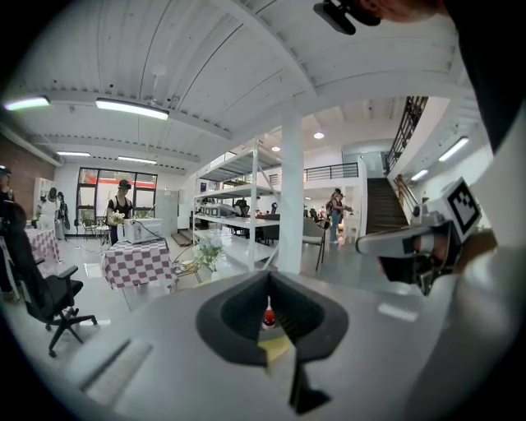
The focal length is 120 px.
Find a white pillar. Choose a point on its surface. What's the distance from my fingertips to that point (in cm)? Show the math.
Where the fingertips would meet: pixel (273, 266), depth ≈ 11.0 cm
White pillar: pixel (291, 204), depth ≈ 148.7 cm
Ahead = object depth − fingertip depth = 148.7 − 11.0 = 137.7 cm
Right of the fingertips ≈ 31.1 cm
Down from the fingertips ≈ -11.9 cm
Total distance = √(ahead² + right² + down²) = √(137.7² + 31.1² + (-11.9)²) = 141.7 cm
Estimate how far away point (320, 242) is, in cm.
174.7
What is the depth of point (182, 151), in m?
3.203
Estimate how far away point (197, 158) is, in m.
3.670
